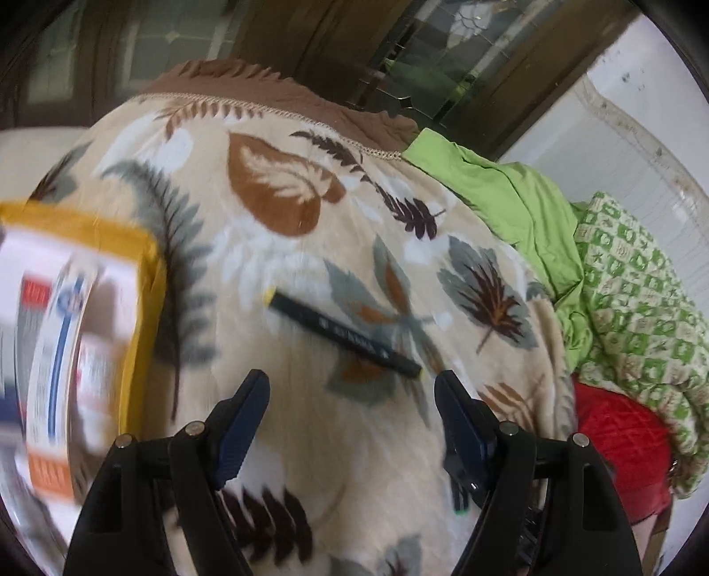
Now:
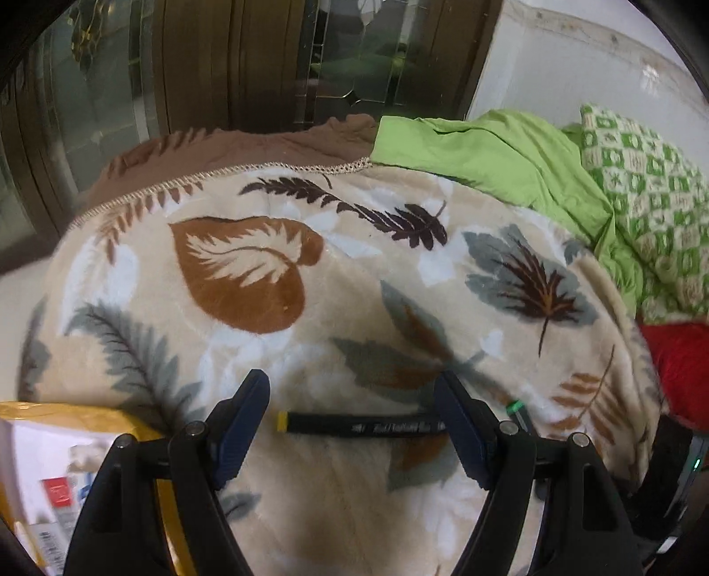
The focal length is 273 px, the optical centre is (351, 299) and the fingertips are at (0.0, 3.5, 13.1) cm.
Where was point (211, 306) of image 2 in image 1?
[244, 199]
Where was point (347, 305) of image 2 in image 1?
[344, 241]
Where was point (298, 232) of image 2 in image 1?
[329, 178]
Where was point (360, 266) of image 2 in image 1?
[365, 220]
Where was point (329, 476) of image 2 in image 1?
[285, 354]
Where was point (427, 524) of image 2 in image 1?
[347, 437]
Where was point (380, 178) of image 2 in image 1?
[402, 172]
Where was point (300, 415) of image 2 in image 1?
[283, 296]
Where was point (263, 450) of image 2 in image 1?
[242, 317]
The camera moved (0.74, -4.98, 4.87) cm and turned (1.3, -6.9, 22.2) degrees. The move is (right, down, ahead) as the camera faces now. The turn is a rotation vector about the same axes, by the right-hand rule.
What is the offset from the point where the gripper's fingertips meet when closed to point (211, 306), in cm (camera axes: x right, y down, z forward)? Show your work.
Same point in image 1: (244, 199)
Lens distortion: too large to triangulate
Depth by eye: about 17.3 cm
Right of the camera: about -9.9 cm
Down from the camera: about 0.5 cm
From the fingertips = (right, down, depth) - fingertips = (-9.9, 0.5, 17.3) - (0.0, 3.5, 13.1) = (-9.9, -3.0, 4.2) cm
Between the fingers? no
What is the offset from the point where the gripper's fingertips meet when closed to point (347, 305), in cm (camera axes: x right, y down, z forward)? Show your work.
Same point in image 1: (344, 241)
Lens distortion: small
Corrected for the turn = (344, 241) rotated by (-1.3, 6.9, -22.2) degrees = (356, 248)
Shift in y = 248 - 305 = -57 px
Pixels from centre = 248 - 299 = -51 px
Depth = (focal length * move down - pixels from centre * move ahead) / shift = (273 * (-4.98) - (-51) * 4.87) / (-57) = (-1359.54 - (-248.37)) / (-57) = -1111.17 / (-57) = 19.5 cm
Right of the camera = (x - centre x) * depth / focal length = (347 - 351) * 19.5 / 273 = -0.3 cm
Down from the camera = (y - centre y) * depth / focal length = (305 - 299) * 19.5 / 273 = 0.4 cm
From the fingertips = (right, down, depth) - fingertips = (-0.3, 0.4, 19.5) - (0.0, 3.5, 13.1) = (-0.3, -3.1, 6.4) cm
Between the fingers? no
